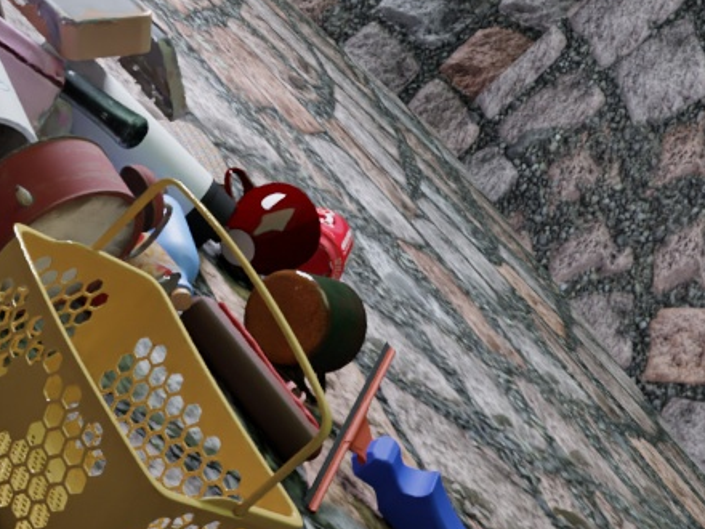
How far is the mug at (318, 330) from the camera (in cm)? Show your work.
Opposite edges: (244, 323), (367, 323)
Actual span across the view ≈ 10.5 cm
Apparent span = 367 - 244 = 123 px
Focal length ≈ 1470 px
Distance from the camera = focal length × actual span / apparent span = 1470 × 10.5 / 123 = 125.5 cm
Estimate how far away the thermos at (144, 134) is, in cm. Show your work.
Opposite edges: (63, 85), (234, 207)
Actual span across the view ≈ 18.5 cm
Apparent span = √((234 - 63)² + (207 - 85)²) = 210 px
Distance from the camera = focal length × actual span / apparent span = 1470 × 18.5 / 210 = 129.5 cm
